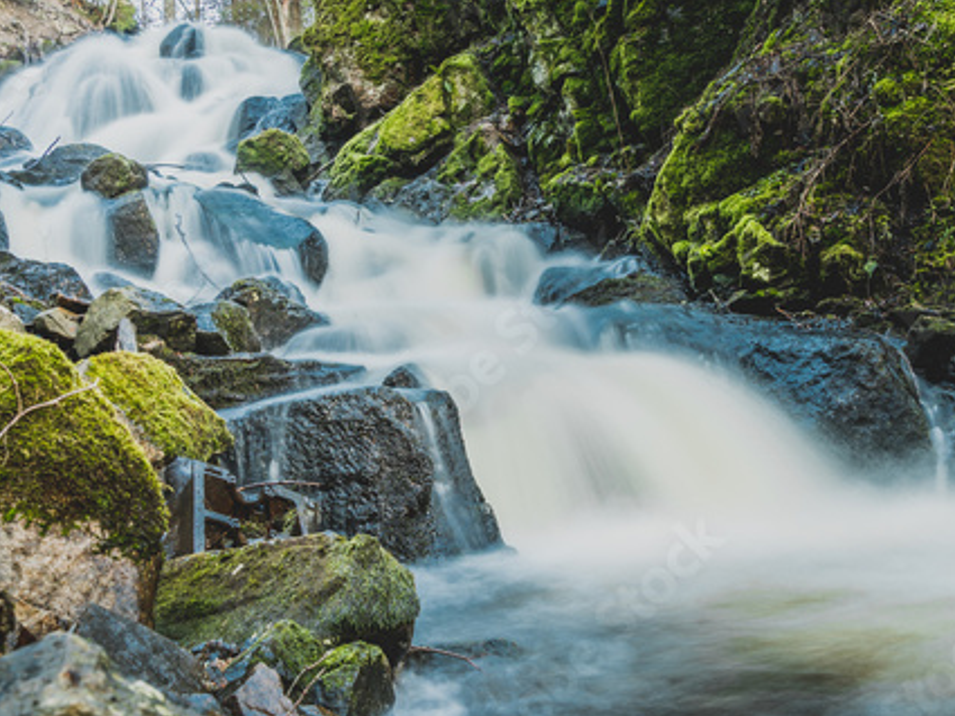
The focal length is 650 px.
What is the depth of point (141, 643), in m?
1.648
